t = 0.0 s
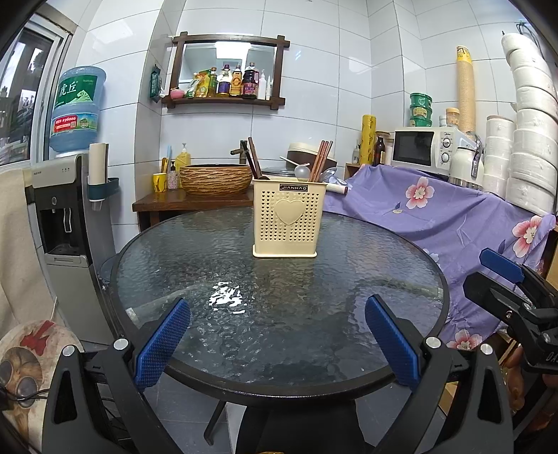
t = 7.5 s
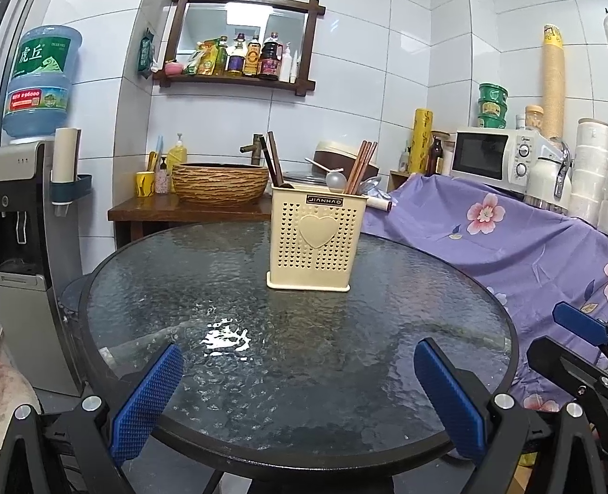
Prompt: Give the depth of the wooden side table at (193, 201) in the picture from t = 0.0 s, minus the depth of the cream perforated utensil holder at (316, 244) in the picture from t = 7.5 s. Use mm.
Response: 482 mm

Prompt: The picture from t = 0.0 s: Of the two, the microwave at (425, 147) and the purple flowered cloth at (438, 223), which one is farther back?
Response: The microwave

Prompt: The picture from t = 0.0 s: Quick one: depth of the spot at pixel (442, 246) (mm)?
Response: Around 649 mm

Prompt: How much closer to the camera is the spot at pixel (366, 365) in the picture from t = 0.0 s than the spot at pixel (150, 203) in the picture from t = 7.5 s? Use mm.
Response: 803 mm

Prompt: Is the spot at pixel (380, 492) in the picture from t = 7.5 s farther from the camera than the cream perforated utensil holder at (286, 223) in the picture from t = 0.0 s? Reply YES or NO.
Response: NO

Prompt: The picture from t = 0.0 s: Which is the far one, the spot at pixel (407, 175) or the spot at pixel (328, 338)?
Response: The spot at pixel (407, 175)

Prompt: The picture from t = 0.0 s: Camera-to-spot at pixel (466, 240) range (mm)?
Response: Around 567 mm

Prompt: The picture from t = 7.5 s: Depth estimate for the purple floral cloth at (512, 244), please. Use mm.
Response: Around 712 mm

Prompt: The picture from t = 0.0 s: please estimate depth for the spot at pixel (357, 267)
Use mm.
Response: Around 426 mm

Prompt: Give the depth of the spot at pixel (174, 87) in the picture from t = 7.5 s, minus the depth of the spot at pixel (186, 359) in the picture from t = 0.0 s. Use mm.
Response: 950 mm

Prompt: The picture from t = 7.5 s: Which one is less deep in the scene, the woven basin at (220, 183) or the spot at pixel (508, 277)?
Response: The spot at pixel (508, 277)

